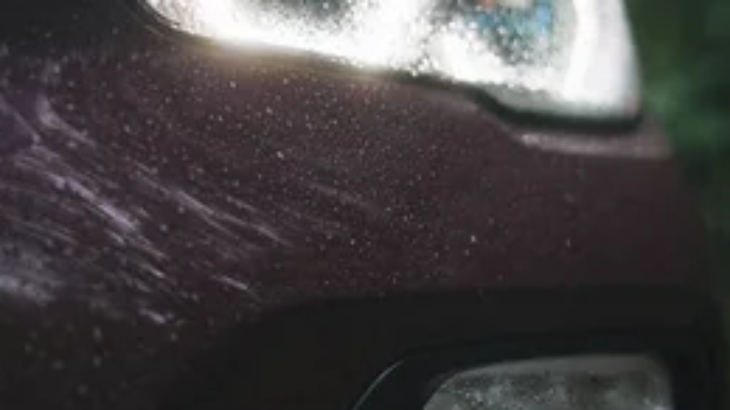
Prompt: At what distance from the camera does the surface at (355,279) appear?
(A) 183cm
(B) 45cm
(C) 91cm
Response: (A)

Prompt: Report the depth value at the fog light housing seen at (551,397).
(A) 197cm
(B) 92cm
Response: (A)

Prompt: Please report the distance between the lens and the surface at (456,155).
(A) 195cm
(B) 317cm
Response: (A)

